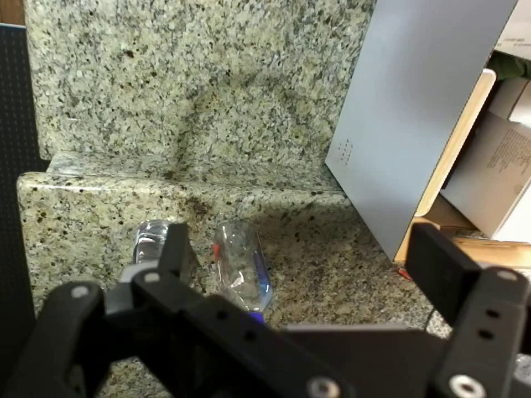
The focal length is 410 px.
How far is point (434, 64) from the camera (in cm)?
43.0
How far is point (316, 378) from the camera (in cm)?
7.1
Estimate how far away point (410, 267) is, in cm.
16.1
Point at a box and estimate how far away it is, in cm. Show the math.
Position in the image: (511, 188)
Endpoints: (508, 81), (508, 241)
Apparent size = 241 - 81 = 160 px
Actual size: about 20.6 cm
Depth = focal length * actual size / apparent size = 410 * 20.6 / 160 = 52.8 cm
